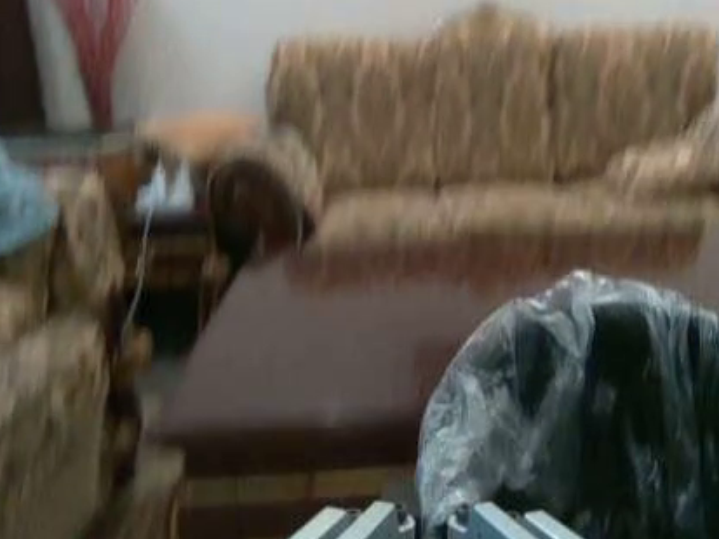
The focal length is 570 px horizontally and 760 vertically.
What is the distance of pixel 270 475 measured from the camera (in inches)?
35.19

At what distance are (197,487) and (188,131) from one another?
1.745m

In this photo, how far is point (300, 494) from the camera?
0.896m

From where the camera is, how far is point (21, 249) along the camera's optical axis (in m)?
1.435

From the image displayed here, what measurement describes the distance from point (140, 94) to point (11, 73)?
53.1 cm

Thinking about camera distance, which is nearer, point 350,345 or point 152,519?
point 350,345

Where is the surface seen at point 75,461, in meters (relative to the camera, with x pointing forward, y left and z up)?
(1.406, 0.691, -0.353)

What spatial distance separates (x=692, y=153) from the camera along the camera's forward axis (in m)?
2.135

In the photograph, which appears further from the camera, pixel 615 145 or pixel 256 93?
pixel 256 93

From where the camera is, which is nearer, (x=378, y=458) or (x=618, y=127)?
(x=378, y=458)

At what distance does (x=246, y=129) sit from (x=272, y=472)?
179.2cm

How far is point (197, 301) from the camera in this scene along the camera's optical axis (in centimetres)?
222.1

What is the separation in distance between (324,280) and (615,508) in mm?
1185

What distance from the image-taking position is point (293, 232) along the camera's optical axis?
2036 millimetres

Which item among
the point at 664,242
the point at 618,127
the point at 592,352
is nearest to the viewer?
the point at 592,352

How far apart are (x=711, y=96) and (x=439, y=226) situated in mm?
1435

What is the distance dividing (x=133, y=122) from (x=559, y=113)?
80.24 inches

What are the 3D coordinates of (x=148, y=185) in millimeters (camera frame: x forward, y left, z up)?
(2405, 864, 260)

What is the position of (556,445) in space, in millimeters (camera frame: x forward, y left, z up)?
(247, -89, -60)

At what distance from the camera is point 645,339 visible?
25.7 cm

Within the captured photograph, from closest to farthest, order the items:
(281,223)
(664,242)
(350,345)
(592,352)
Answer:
(592,352), (350,345), (664,242), (281,223)

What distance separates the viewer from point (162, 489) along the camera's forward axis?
166.6 cm

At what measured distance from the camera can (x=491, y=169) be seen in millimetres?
2514
